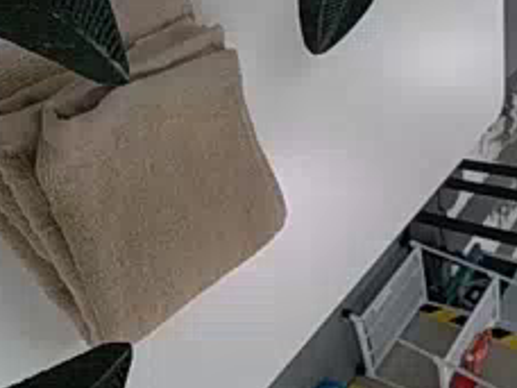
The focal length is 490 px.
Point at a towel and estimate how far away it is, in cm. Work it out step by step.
Pixel: (116, 180)
Endpoints: (3, 235), (236, 58)
Span in the image = √((236 − 3)² + (235 − 58)²) = 293 px
True span ≈ 18.1 cm
Distance from the camera = focal length × true span ÷ span in the image = 490 × 18.1 ÷ 293 = 30.3 cm
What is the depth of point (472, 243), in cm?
303.5
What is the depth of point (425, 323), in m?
2.54
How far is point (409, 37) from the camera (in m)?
0.60
